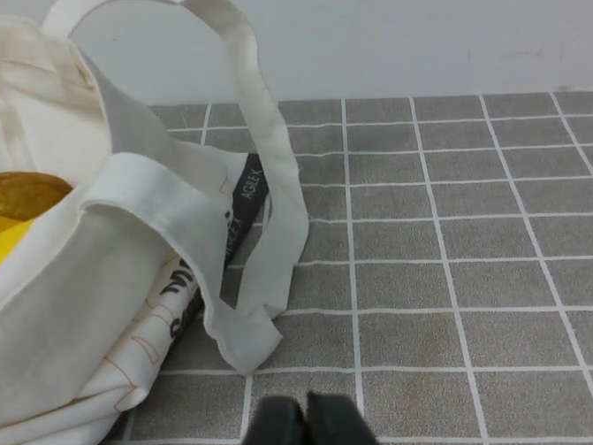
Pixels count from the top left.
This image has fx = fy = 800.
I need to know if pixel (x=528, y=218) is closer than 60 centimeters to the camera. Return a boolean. true
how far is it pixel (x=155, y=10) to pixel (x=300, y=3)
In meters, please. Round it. Straight line: 0.10 meters.
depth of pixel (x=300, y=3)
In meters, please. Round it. Its depth is about 0.51 meters.
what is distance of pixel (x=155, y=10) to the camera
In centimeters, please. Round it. That's 54 centimeters.
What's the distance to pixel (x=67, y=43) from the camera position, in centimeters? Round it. Pixel (x=67, y=43) sits about 37 centimeters away.
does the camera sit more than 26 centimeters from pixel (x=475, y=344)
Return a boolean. true
